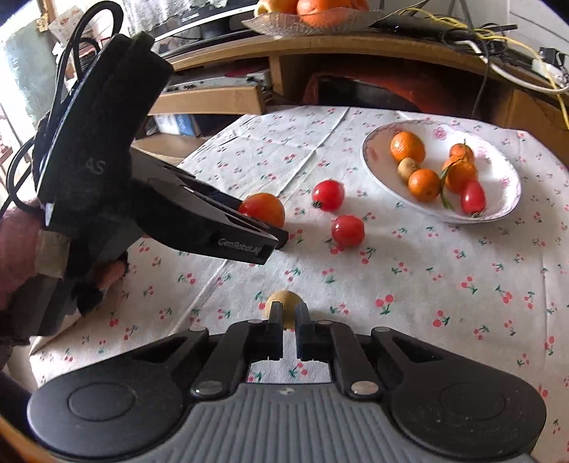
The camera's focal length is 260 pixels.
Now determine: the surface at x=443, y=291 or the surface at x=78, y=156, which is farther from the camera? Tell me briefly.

Probably the surface at x=443, y=291.

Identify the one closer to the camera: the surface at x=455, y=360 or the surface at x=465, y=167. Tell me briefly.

Looks like the surface at x=455, y=360.

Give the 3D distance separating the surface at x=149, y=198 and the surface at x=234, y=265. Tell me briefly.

Estimated: 13.6 centimetres.

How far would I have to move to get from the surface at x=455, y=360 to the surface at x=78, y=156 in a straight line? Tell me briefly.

roughly 14.6 centimetres

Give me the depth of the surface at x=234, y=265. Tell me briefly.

Its depth is about 23.3 centimetres.

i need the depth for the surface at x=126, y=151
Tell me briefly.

8.8 centimetres.

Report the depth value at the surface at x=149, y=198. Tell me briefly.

The surface at x=149, y=198 sits about 10.2 centimetres away.

